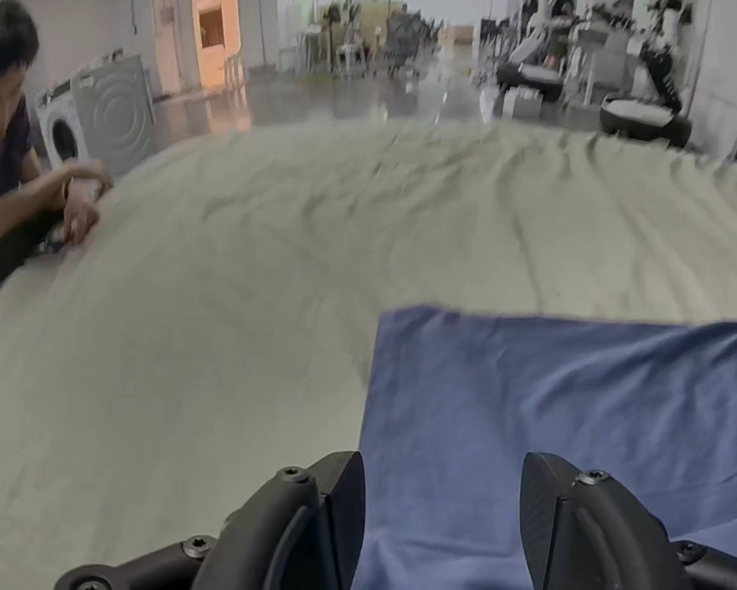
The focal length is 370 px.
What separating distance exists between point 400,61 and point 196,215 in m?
4.793

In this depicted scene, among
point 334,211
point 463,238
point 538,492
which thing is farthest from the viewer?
point 334,211

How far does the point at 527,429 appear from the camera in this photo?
21.9 cm

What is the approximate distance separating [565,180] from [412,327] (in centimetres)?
40.7

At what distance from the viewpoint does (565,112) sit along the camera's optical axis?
2.864 m

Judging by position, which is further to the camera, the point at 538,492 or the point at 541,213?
the point at 541,213

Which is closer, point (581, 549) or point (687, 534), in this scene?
point (581, 549)

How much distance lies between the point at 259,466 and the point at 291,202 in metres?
0.379

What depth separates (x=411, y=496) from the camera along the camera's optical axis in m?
0.198

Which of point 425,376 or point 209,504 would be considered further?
point 425,376

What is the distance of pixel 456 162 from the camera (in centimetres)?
58.3

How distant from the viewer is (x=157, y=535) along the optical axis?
187mm

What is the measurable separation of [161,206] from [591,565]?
697mm

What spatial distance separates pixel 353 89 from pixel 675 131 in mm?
3542

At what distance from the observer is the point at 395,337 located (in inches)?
11.66

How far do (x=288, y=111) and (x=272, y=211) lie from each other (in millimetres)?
3579

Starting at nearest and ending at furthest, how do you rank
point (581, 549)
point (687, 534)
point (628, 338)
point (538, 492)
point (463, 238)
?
point (581, 549)
point (538, 492)
point (687, 534)
point (628, 338)
point (463, 238)

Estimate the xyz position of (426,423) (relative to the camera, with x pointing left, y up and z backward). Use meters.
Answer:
(-0.037, -0.087, -0.235)

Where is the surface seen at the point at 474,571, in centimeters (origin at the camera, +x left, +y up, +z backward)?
(-5.0, -15.2, -15.8)

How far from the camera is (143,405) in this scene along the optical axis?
0.270m

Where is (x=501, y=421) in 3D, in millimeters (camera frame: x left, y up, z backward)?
(-87, -86, -227)

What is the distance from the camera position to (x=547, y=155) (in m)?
0.605

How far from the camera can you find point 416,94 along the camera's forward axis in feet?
12.056
